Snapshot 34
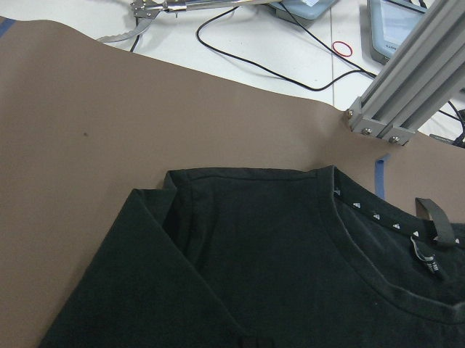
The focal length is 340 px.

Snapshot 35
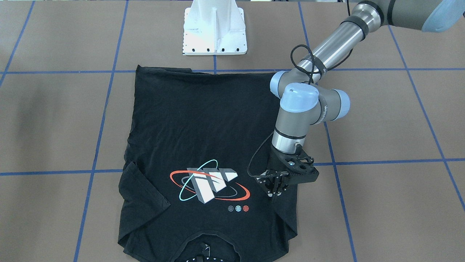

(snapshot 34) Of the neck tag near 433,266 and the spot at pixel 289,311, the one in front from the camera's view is the spot at pixel 289,311.
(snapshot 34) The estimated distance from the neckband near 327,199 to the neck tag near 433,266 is 106 millimeters.
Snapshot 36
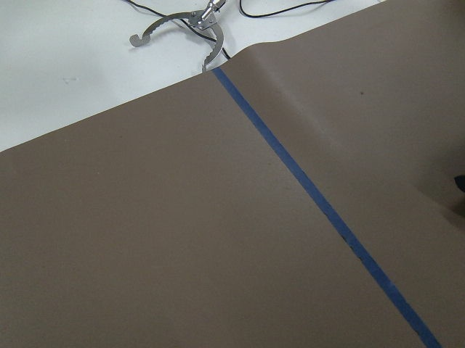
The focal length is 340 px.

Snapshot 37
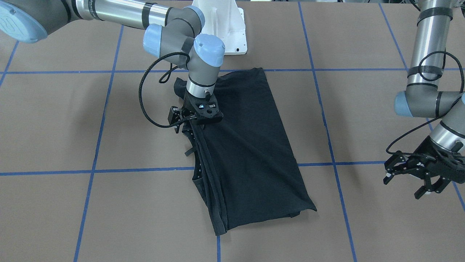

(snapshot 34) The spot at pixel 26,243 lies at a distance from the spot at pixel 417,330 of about 296 millimeters.
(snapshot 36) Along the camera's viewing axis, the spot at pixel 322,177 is 318 millimeters out.
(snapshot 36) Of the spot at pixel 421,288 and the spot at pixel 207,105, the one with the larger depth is the spot at pixel 207,105.
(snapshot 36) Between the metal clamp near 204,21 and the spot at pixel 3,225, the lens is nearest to the spot at pixel 3,225.
